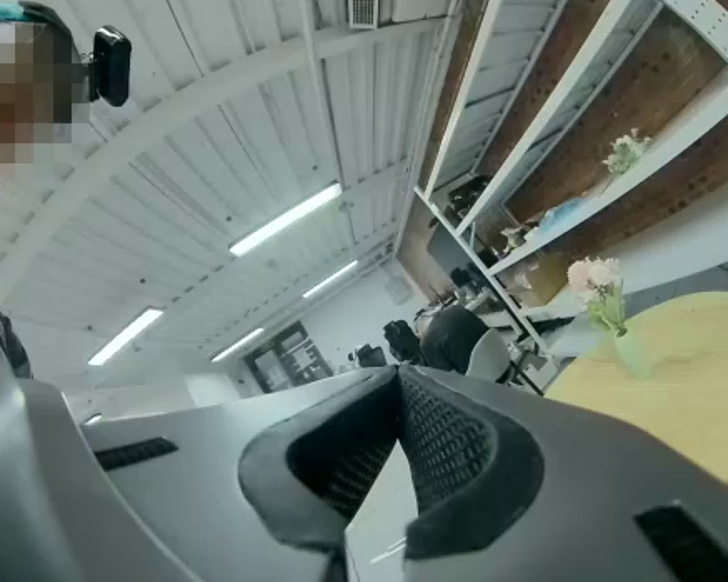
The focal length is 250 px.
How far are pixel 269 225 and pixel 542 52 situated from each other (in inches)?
98.62

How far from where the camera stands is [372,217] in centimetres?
437.6

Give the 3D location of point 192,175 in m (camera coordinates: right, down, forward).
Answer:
(-1.400, -0.853, 1.715)

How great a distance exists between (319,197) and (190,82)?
4.638 ft

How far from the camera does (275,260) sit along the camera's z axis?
3789 mm

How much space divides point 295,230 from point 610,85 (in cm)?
352.5

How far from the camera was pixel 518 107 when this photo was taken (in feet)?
4.12

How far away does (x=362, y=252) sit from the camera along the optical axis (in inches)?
206.25

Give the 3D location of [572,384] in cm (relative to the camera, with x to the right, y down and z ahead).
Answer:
(58.4, 29.6, 57.6)

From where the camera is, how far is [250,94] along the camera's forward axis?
54.51 inches

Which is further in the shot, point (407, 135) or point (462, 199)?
point (407, 135)

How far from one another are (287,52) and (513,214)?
2234 mm

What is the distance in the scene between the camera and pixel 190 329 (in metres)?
4.02

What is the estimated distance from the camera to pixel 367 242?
5.10 metres

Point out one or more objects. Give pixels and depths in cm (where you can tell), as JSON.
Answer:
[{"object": "vase", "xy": [633, 357]}, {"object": "flowers", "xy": [597, 277], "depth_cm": 37.1}]

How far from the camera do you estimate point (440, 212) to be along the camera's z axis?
2.02 m

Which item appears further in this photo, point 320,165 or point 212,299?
point 212,299

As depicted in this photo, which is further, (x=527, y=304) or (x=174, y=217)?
(x=174, y=217)
